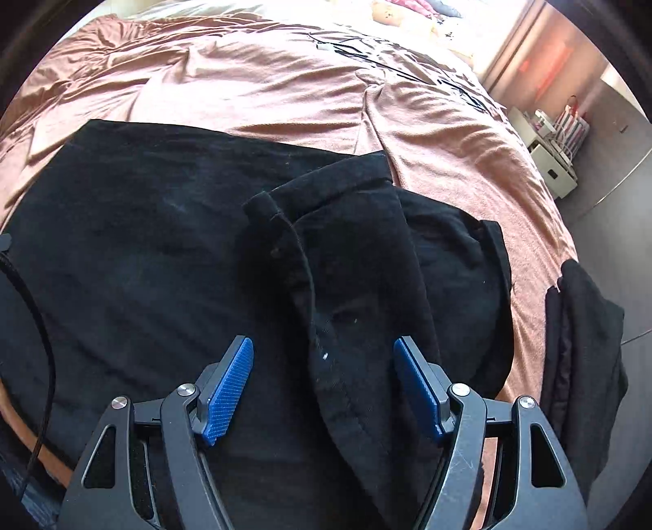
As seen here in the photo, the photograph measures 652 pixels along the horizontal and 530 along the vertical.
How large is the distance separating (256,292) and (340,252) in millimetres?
53

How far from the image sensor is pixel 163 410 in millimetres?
60

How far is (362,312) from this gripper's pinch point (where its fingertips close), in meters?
0.03

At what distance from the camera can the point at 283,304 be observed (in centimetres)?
14.2

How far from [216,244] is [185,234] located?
0.079 feet

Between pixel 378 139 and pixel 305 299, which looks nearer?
pixel 305 299

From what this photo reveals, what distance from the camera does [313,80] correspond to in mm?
258

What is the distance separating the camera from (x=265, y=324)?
14.0 cm

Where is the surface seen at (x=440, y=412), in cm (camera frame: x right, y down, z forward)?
(3.5, 4.1, 6.2)

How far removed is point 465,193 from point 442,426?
23.5cm

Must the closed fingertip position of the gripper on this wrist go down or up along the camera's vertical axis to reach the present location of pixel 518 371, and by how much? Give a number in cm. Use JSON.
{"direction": "down", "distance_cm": 5.4}

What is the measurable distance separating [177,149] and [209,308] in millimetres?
138

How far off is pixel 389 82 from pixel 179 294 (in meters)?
0.35

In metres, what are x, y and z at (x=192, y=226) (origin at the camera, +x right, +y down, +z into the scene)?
(-0.086, -0.032, 0.151)

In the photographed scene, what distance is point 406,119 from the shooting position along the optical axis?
24.5 cm

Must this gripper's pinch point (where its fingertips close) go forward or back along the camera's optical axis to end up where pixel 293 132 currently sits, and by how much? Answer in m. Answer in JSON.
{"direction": "forward", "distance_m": 0.091}

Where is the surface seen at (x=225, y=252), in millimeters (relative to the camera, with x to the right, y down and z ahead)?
(-60, -14, 152)

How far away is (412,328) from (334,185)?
0.296 feet

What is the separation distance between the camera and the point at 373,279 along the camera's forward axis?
0.432 feet

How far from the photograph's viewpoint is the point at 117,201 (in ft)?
0.48

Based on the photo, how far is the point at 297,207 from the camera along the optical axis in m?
0.14

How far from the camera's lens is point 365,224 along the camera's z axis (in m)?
0.13

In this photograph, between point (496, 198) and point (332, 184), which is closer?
point (332, 184)

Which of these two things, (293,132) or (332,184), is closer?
(332,184)

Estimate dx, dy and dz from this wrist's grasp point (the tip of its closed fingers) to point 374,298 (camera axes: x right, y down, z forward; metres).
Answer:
(0.027, -0.024, 0.002)
